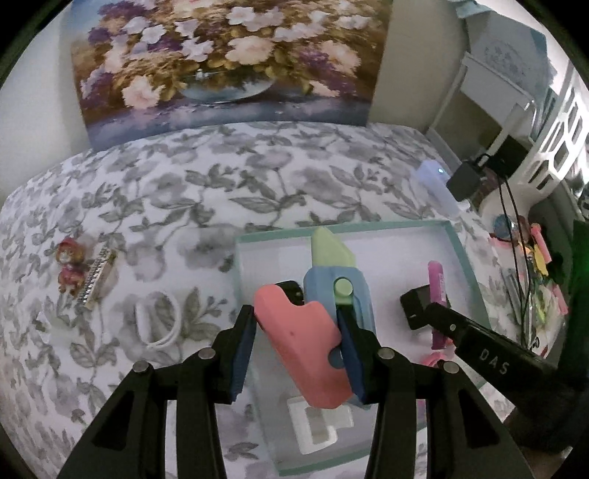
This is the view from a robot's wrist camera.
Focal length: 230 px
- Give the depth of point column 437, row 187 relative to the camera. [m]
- around 0.329 m
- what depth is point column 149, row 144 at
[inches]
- around 12.6 in
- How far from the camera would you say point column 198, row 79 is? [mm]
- around 277 mm
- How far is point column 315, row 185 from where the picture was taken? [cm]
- around 30.3 cm
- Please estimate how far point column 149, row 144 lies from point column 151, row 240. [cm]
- around 22.7 cm
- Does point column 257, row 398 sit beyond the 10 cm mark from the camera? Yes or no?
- yes
